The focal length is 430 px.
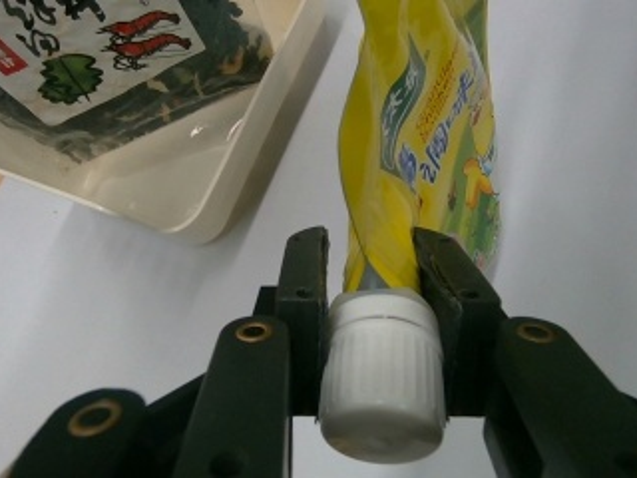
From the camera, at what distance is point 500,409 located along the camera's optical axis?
6.6 centimetres

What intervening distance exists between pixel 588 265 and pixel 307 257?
8.74 inches

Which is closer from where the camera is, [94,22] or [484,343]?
[484,343]

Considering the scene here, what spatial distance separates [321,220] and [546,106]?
0.543 ft

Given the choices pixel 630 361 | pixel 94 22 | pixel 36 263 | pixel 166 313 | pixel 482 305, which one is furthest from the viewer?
pixel 36 263

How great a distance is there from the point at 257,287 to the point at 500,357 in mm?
226

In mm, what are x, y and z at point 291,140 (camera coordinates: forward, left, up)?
(310, 19, 70)

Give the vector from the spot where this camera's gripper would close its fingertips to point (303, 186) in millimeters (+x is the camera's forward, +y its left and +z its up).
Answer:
(184, 21, 44)

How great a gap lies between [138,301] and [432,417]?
266mm

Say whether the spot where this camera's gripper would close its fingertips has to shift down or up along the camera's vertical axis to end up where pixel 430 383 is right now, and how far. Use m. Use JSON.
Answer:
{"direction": "down", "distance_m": 0.017}

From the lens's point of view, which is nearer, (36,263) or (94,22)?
(94,22)

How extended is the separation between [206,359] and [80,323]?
0.320ft

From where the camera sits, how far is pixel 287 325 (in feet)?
0.25

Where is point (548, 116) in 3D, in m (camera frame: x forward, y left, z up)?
(0.278, -0.150, 0.080)

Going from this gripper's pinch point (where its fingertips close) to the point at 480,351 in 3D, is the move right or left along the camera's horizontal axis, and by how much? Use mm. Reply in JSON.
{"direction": "right", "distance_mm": 18}

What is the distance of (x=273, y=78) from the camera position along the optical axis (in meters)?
0.28

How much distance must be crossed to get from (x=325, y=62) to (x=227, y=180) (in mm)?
126

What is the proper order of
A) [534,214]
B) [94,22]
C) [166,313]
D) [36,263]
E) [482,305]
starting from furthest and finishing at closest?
[36,263], [166,313], [534,214], [94,22], [482,305]

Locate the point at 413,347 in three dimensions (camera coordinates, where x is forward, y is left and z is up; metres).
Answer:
(0.076, -0.017, -0.019)

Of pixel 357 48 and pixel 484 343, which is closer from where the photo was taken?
pixel 484 343

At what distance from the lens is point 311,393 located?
7.9 centimetres

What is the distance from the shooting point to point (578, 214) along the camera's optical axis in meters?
0.26

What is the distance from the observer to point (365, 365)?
0.07m

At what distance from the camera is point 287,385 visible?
0.202 ft

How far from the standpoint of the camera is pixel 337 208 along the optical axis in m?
0.29

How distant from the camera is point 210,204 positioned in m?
0.26

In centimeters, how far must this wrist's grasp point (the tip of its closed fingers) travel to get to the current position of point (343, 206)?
17.7
